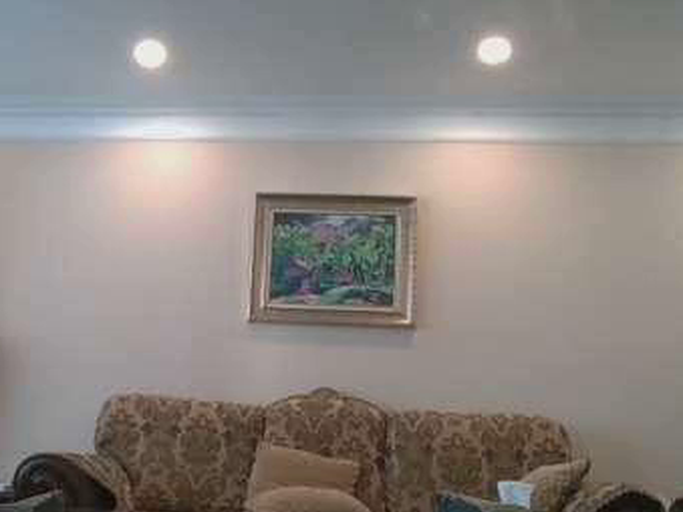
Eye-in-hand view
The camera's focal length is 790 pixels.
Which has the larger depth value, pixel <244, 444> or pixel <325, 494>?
pixel <244, 444>
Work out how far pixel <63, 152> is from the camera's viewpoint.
around 13.3 feet
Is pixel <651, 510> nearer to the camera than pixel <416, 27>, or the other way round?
pixel <651, 510>
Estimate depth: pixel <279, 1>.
around 10.8 feet
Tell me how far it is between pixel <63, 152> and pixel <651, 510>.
around 10.3 feet
